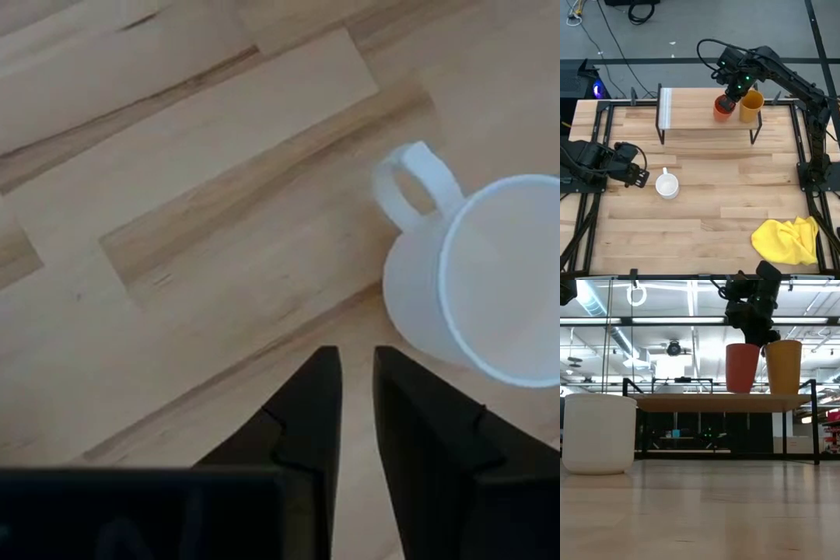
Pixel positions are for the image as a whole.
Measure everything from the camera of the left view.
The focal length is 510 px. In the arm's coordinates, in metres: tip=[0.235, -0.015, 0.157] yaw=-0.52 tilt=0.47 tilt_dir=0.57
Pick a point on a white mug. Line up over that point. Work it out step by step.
White mug: at (515, 280)
Where the gripper would land: (265, 340)
Offset right in the image: about 0.128 m
Offset up in the image: about 0.030 m
Image right, in the arm's axes = (cos(yaw), sin(yaw)) = (cos(-0.52), sin(-0.52)) = (0.868, -0.497)
Image up, in the arm's axes = (-sin(yaw), cos(yaw)) = (0.497, 0.868)
Move = offset right * image right + offset up * image up = 0.128 * (0.868, -0.497) + 0.030 * (0.497, 0.868) = (0.126, -0.038) m
New position = tip + move = (0.235, -0.015) + (0.126, -0.038) = (0.361, -0.053) m
Distance to move = sqrt(0.126^2 + (-0.038)^2) = 0.132 m
Lined up before the move (within 0.02 m)? 0.132 >= 0.02, so no
